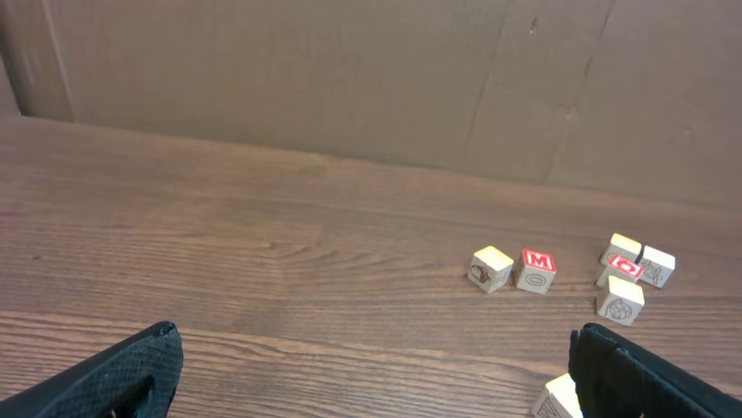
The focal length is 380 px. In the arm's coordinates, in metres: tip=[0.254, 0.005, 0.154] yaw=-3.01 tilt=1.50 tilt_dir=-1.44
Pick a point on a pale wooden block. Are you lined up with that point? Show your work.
Pale wooden block: at (490, 267)
Going straight down, the gripper lands: below the image
Gap right in the image: about 0.135 m
Gap up in the image: about 0.222 m
Image right, in the arm's axes = (cos(yaw), sin(yaw)) = (cos(-3.01), sin(-3.01)) = (-0.991, -0.131)
Image up, in the arm's axes = (-sin(yaw), cos(yaw)) = (0.131, -0.991)
Move = gap right * image right + gap up * image up = 0.135 * (-0.991, -0.131) + 0.222 * (0.131, -0.991) = (-0.105, -0.238) m
Goal = tip + move = (0.254, 0.005) + (-0.105, -0.238) = (0.149, -0.233) m
Distance to move = sqrt((-0.105)^2 + (-0.238)^2) = 0.260 m
Lined up (within 0.02 m)? 0.260 >= 0.02, so no
